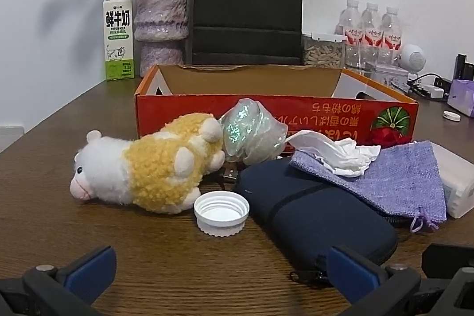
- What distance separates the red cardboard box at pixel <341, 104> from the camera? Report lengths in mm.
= 336
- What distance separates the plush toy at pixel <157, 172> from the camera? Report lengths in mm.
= 233
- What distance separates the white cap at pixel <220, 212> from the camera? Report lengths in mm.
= 240
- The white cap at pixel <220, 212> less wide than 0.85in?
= No.
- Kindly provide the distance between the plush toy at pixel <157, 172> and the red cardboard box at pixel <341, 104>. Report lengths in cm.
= 21.4
